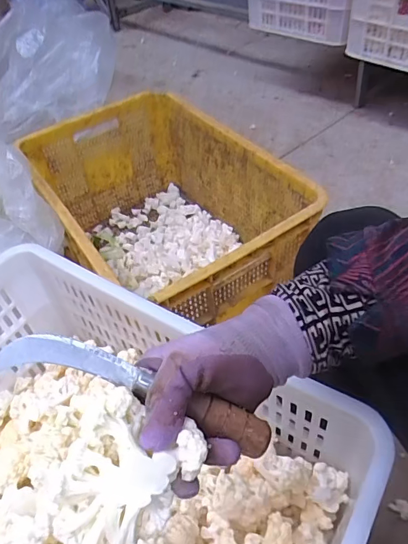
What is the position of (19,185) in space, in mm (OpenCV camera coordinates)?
(-286, -134, 676)

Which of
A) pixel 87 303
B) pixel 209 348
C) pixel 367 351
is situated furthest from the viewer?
pixel 87 303

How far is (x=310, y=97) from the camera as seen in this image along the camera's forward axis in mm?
1530

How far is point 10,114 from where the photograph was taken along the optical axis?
1.534 metres

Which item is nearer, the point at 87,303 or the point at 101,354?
the point at 101,354

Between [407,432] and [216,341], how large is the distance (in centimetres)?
23.0

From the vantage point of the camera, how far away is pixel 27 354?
27.6cm

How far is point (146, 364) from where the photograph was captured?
29.8 centimetres

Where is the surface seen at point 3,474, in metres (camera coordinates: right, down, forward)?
(-0.244, 0.246, 0.532)

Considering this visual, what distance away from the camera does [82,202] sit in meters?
1.030

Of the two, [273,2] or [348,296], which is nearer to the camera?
[348,296]

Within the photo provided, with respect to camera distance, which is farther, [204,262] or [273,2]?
[273,2]

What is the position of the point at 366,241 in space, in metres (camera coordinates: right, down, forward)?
(0.118, -0.022, 0.316)

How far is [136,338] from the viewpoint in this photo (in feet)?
1.933

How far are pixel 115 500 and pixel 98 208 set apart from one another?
892mm

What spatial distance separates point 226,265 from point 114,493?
14.79 inches

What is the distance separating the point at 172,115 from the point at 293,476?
0.776 metres

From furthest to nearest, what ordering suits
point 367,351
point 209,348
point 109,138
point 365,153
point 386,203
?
point 365,153 → point 386,203 → point 109,138 → point 367,351 → point 209,348

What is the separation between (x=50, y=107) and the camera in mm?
1521

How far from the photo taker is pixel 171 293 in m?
0.558

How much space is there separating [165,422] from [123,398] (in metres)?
0.029

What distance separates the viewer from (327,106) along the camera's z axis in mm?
1474

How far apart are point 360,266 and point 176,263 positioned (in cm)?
62.8
